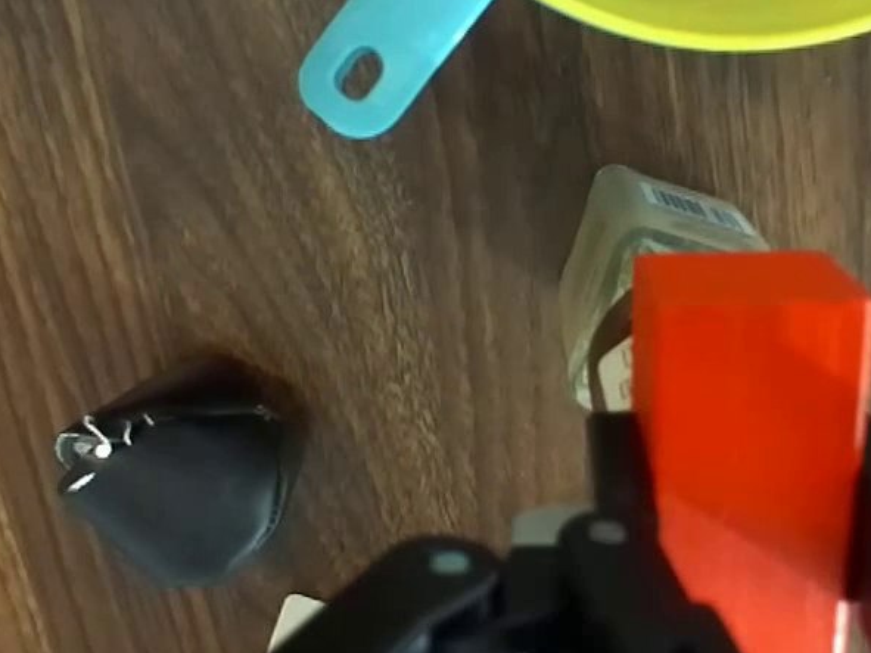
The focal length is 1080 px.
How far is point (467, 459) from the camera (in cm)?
33.4
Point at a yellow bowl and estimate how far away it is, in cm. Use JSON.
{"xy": [728, 11], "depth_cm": 22.4}
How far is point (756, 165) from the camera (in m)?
0.30
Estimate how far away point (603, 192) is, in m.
0.28
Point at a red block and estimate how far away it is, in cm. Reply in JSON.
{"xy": [753, 320], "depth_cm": 14.2}
